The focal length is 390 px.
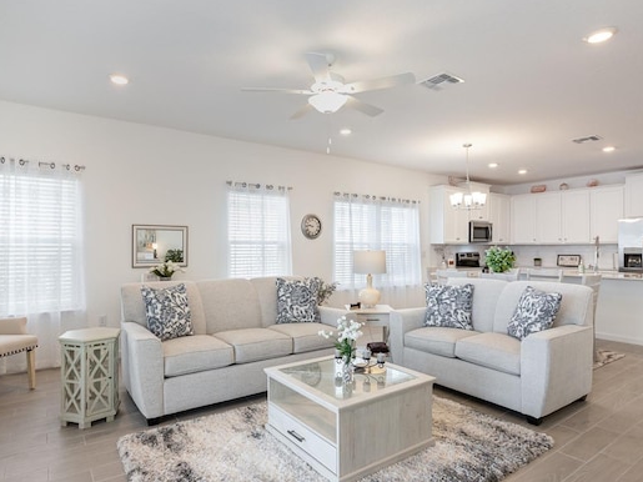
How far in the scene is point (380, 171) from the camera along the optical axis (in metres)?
7.01

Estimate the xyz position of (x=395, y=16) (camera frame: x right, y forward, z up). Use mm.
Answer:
(459, 2542, 1410)

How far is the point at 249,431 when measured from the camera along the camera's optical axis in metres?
2.75

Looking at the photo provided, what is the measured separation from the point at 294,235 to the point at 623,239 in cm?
578

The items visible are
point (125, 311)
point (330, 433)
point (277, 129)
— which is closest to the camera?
point (330, 433)

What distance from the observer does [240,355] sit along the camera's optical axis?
3284 mm

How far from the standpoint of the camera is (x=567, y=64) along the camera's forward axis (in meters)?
3.22

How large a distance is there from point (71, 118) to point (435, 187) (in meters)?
6.01

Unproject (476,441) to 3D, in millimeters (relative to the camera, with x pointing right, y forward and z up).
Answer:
(1027, 2646, -1336)

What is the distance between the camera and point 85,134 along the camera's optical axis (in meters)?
4.34

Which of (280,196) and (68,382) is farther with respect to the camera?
(280,196)

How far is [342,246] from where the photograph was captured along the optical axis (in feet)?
21.1

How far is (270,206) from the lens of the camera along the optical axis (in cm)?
569

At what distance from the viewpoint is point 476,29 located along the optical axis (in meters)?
2.71

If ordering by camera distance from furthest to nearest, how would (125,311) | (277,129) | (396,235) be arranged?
(396,235)
(277,129)
(125,311)

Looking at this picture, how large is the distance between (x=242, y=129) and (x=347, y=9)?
2.72m

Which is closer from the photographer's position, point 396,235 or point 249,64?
point 249,64

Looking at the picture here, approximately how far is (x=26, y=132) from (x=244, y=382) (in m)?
3.43

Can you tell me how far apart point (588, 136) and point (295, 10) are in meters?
4.56

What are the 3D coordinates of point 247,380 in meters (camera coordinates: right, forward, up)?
(-0.63, 3.32, -1.19)

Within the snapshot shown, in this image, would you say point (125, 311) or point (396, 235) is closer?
point (125, 311)

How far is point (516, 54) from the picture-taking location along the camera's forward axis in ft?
10.0

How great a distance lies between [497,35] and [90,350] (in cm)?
365
